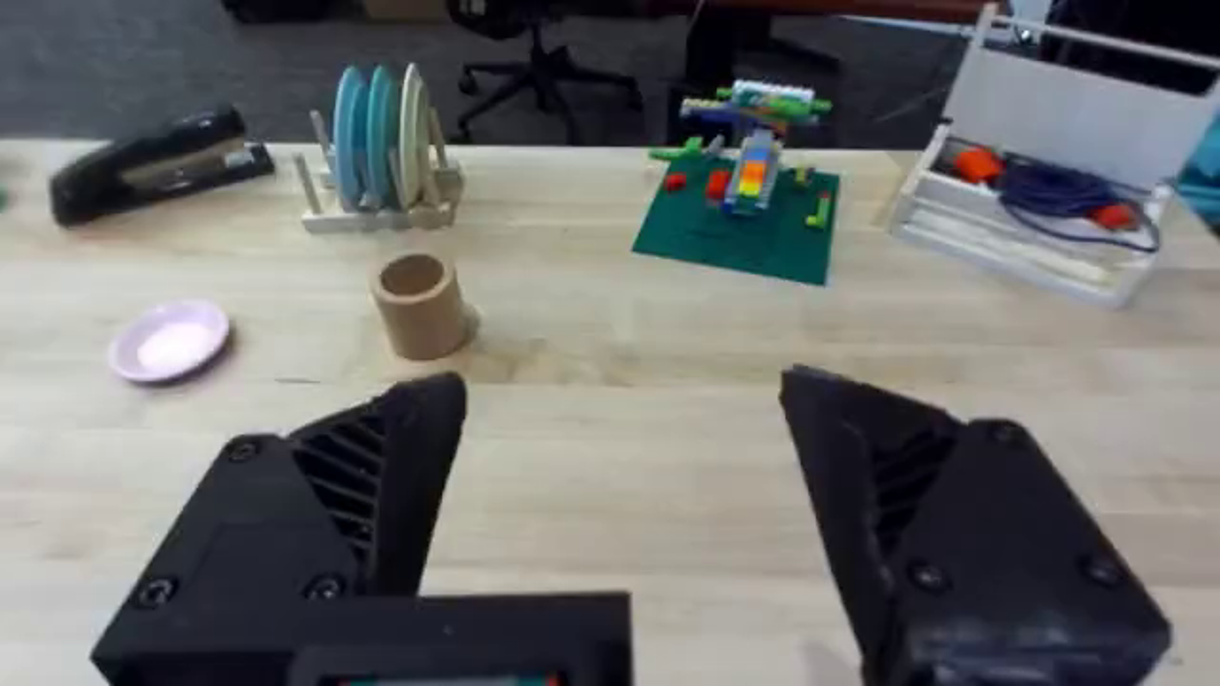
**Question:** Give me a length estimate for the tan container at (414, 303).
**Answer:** 3.0 in.

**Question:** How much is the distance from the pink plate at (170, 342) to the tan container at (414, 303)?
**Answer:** 7.9 in.

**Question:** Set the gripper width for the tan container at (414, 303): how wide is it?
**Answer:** 2.2 in.

